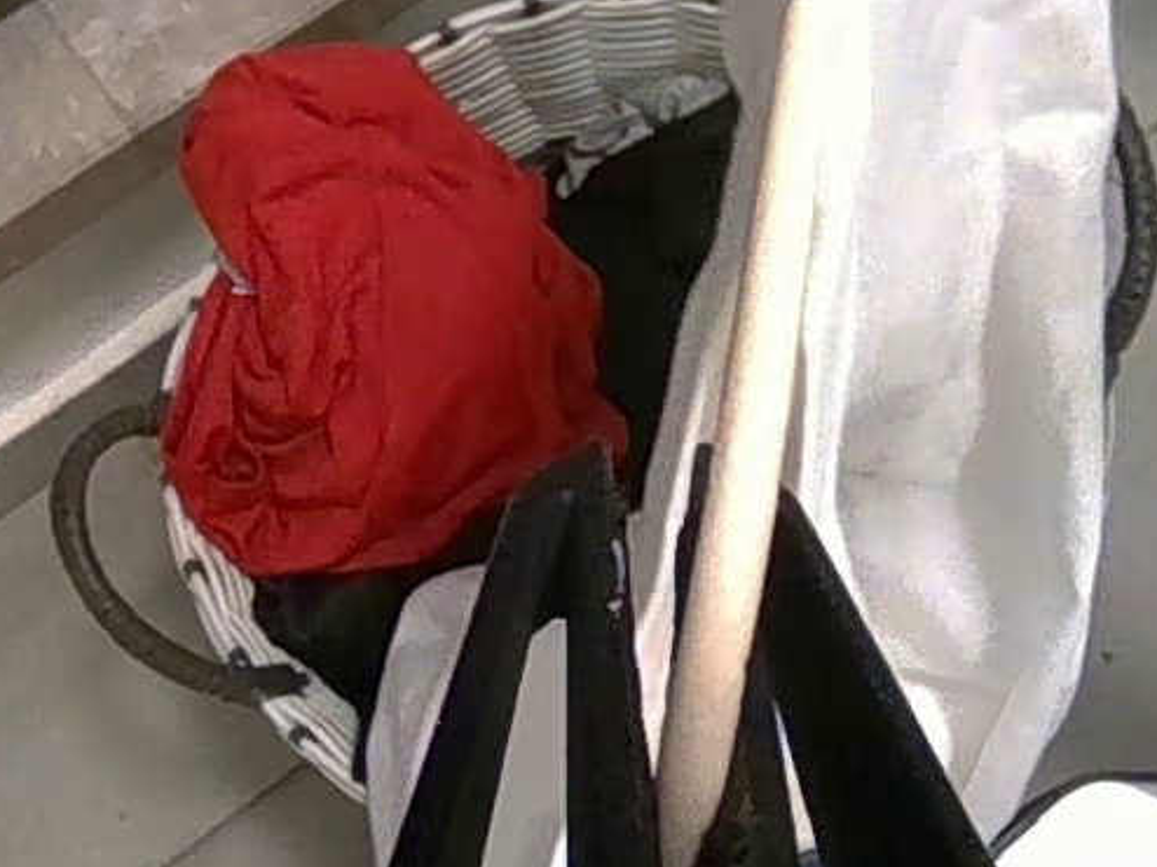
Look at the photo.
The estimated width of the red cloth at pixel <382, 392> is 158mm.
